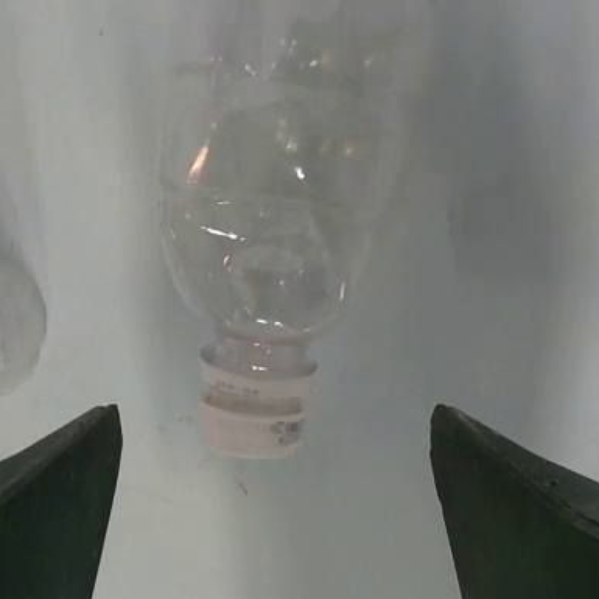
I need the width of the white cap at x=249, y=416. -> 0.028 m
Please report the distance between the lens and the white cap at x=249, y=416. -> 0.158 m
